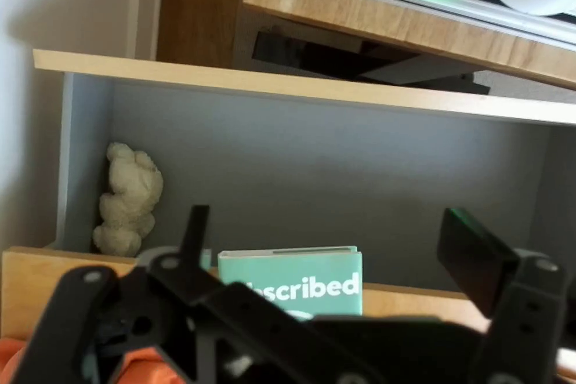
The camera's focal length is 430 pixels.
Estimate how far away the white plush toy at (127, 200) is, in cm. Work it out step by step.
Actual span ≈ 8.8 cm
Edges: (100, 196), (154, 205)
Span in the image = √((154 − 100)² + (205 − 196)²) = 55 px
Depth = focal length × actual span ÷ span in the image = 430 × 8.8 ÷ 55 = 68.8 cm
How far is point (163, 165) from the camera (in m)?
0.73
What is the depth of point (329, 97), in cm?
50.9
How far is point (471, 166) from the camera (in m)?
0.70
